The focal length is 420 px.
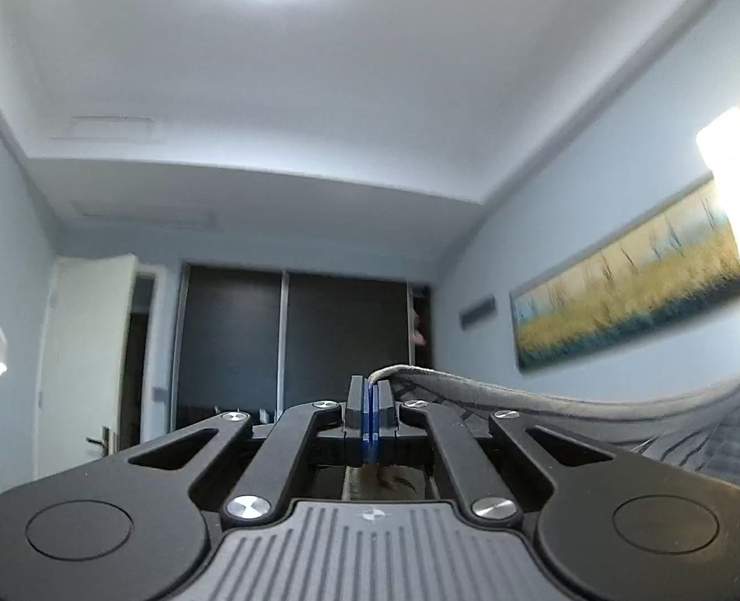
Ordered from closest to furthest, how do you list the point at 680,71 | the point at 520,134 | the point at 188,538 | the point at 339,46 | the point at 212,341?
the point at 188,538, the point at 680,71, the point at 339,46, the point at 520,134, the point at 212,341

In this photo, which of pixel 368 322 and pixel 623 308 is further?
pixel 368 322

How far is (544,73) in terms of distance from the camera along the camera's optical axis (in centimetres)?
169.7

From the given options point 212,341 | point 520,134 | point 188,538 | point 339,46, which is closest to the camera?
point 188,538

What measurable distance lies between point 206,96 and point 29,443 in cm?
214.0

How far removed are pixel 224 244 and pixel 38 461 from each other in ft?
6.001

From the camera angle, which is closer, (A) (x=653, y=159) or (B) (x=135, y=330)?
(A) (x=653, y=159)

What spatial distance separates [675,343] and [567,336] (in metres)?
0.554

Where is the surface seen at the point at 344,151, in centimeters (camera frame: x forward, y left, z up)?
(221.5, 14.0, 80.7)

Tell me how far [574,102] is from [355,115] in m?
1.074

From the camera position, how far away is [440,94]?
6.189 ft

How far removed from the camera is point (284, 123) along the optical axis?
2030 millimetres

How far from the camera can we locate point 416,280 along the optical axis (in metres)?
2.905

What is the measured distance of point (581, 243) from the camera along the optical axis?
1.673 m

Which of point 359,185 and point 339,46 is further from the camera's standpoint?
point 359,185

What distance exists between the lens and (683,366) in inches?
44.53

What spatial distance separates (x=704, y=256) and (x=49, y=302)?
10.720ft

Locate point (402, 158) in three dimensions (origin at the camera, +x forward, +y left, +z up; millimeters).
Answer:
(2298, -180, 797)

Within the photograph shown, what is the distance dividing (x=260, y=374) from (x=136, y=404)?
76.4 centimetres

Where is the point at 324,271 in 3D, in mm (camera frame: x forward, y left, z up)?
(2747, 291, 188)

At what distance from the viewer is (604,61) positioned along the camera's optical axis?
1.398 metres

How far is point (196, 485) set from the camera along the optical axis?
6.6cm

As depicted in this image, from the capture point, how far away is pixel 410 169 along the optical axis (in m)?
2.293
